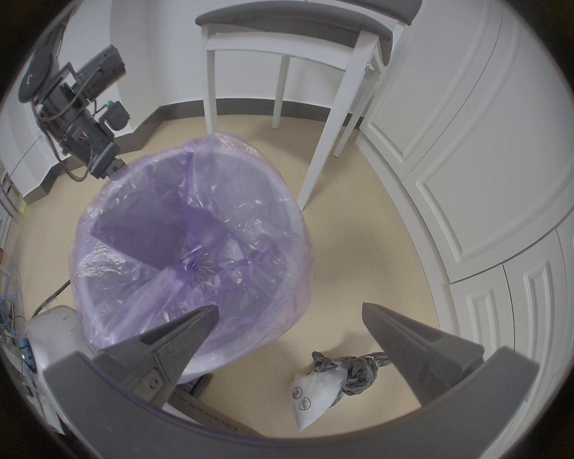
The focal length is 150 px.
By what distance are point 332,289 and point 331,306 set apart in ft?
0.135

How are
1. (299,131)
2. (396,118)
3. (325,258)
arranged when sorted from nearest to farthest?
(325,258), (396,118), (299,131)

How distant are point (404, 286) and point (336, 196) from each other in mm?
359

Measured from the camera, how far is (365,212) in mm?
492

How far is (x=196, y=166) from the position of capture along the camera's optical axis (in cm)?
16.6

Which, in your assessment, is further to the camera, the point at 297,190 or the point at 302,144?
the point at 302,144

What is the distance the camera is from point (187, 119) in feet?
2.073

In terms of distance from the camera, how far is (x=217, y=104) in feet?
2.017

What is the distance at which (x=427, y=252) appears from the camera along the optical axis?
0.412m

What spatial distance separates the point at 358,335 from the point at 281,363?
187mm

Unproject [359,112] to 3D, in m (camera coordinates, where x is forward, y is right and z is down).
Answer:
(0.439, 0.262, -0.422)

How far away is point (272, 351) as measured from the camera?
0.861ft

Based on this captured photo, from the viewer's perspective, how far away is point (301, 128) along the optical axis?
0.707m

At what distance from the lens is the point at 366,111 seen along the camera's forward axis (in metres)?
0.738

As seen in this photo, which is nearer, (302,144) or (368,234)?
(368,234)

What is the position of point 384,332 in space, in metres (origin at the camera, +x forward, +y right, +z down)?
(0.064, 0.052, 0.054)

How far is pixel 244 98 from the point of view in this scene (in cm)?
61.9

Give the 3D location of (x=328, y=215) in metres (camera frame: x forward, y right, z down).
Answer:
(0.457, 0.126, -0.046)

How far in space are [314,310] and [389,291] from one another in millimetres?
232

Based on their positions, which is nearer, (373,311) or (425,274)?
(373,311)

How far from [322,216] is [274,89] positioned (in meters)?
0.705

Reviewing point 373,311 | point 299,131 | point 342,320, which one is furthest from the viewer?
point 299,131

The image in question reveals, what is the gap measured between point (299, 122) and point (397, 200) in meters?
0.639
